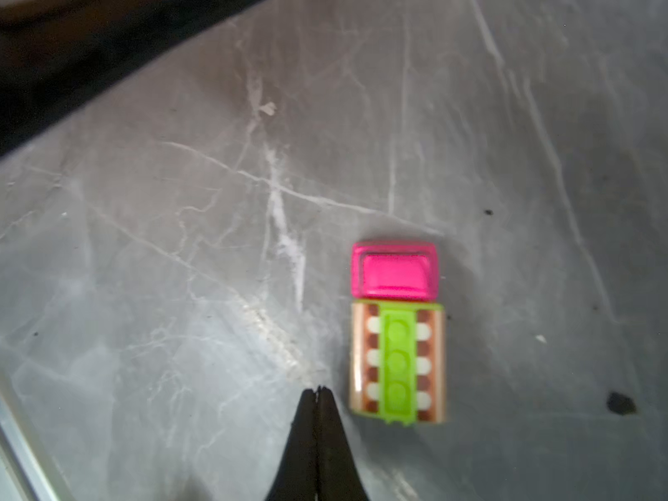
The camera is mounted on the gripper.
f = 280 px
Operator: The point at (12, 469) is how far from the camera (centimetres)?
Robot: roughly 14.4 centimetres
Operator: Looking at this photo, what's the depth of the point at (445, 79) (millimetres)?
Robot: roughly 112 millimetres
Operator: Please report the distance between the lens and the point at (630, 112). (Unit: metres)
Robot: roughly 0.101 metres
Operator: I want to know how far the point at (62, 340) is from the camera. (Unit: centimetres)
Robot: roughly 14.0 centimetres
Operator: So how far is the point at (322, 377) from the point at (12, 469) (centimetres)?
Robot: roughly 18.3 centimetres
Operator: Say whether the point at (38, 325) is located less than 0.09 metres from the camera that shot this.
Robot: no
